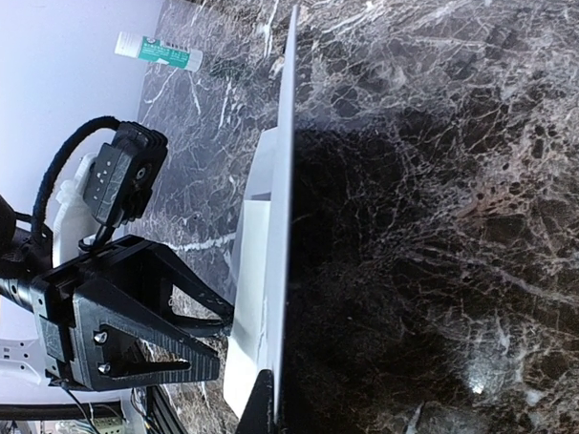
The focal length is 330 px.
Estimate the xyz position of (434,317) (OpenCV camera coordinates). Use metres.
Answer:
(0.049, 0.034, 0.101)

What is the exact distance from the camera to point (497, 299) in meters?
0.084

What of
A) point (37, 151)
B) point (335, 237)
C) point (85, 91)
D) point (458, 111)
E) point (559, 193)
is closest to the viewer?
point (559, 193)

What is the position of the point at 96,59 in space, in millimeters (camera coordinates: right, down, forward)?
(-401, -331, 546)

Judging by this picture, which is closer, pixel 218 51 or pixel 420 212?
pixel 420 212

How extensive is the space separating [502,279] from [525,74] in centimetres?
6.4

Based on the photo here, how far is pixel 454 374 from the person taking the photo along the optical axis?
9.1 centimetres

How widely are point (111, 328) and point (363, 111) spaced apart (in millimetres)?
162

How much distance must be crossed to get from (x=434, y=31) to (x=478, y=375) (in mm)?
123

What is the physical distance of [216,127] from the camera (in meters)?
0.252

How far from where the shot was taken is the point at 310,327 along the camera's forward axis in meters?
0.149

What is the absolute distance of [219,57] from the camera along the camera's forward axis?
0.863 feet

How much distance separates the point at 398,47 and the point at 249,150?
11.7 cm

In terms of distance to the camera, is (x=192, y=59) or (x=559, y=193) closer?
(x=559, y=193)

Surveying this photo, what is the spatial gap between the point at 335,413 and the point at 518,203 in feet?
0.377

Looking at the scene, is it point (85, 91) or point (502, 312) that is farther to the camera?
point (85, 91)

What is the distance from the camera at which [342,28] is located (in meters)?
0.144

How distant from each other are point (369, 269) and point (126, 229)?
1.765ft

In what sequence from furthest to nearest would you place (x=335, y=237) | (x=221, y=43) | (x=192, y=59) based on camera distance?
1. (x=192, y=59)
2. (x=221, y=43)
3. (x=335, y=237)

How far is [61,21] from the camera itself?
19.08 inches

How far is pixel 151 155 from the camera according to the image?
0.520 ft

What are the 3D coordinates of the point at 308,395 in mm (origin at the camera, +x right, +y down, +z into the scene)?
(10, 88, 145)

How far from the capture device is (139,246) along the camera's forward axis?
0.195 meters
